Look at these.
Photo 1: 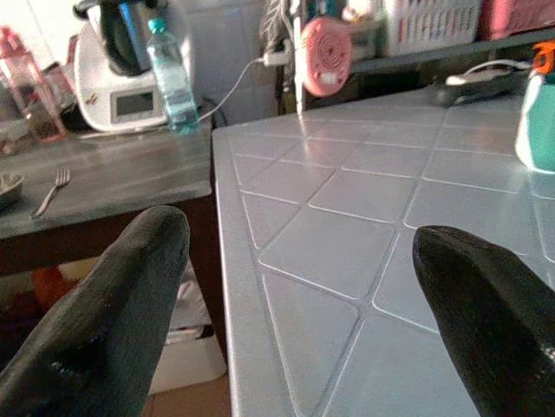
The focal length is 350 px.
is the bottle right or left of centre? left
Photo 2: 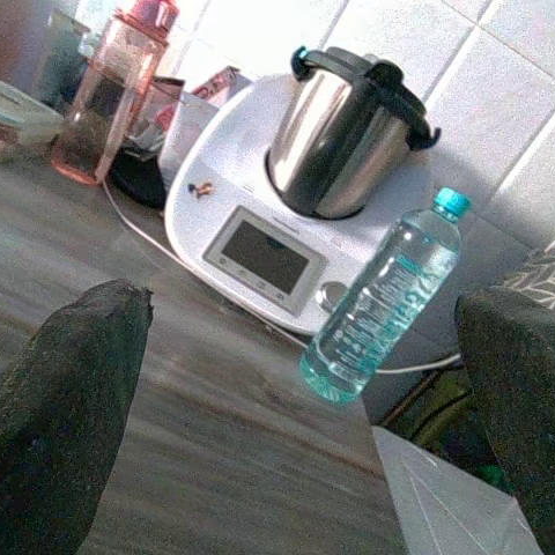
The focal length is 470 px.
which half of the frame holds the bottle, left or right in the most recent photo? right
